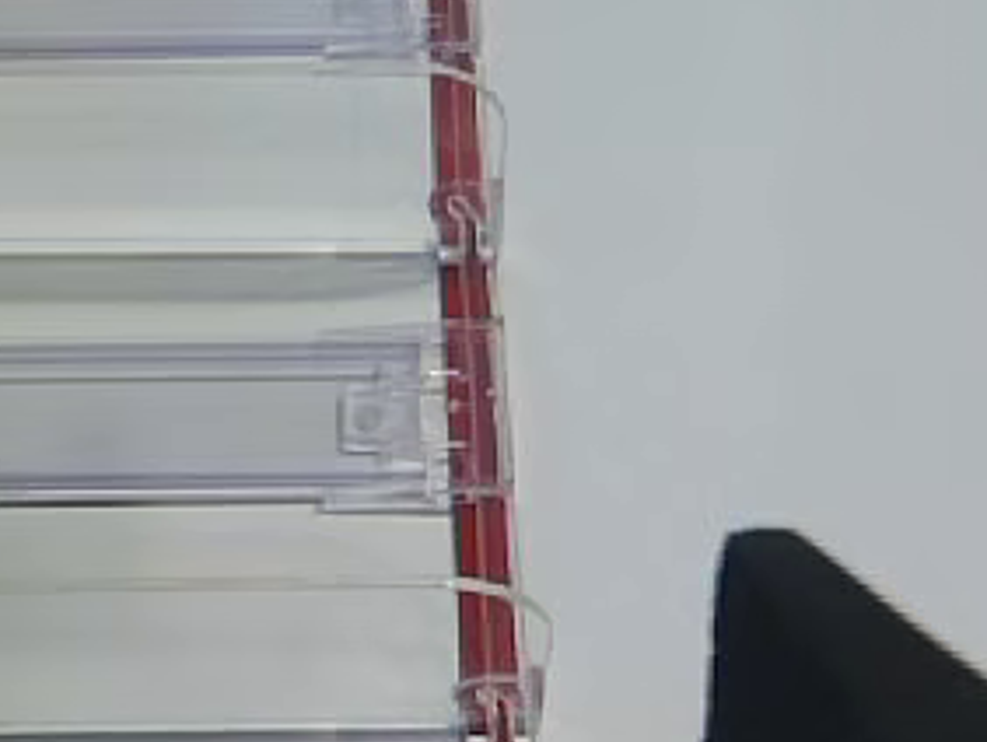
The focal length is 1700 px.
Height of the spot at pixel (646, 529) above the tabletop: 0.0 cm.
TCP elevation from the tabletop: 17.1 cm.
